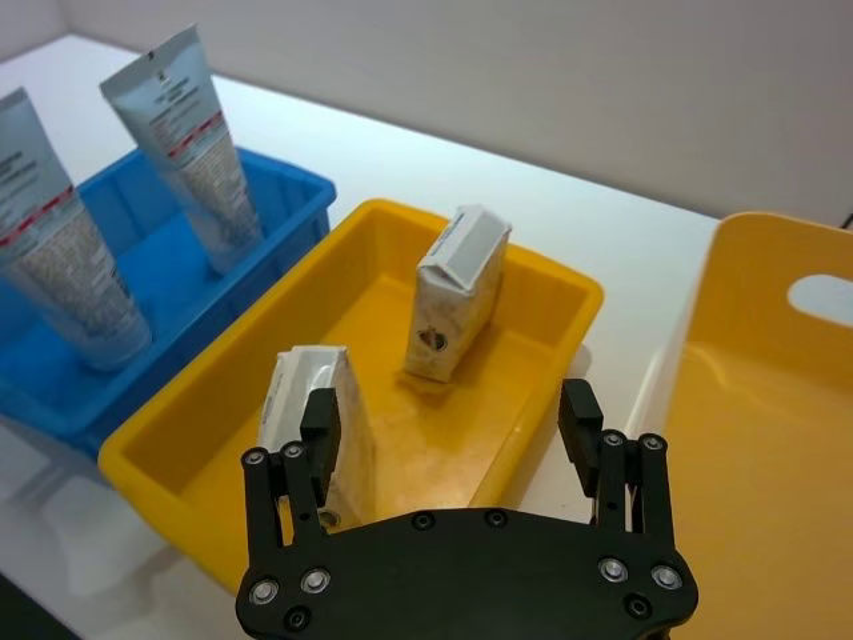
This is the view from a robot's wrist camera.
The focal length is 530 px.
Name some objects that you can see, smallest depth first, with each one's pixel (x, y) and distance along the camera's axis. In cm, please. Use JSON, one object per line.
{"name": "blue-gray squeeze tube", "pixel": [52, 250], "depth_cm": 28.9}
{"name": "yellow plastic bin", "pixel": [176, 459], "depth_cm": 29.1}
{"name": "blue-gray squeeze tube", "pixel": [167, 98], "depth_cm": 30.9}
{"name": "yellow plastic bin", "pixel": [760, 424], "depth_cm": 34.0}
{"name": "blue plastic bin", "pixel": [44, 386], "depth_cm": 35.8}

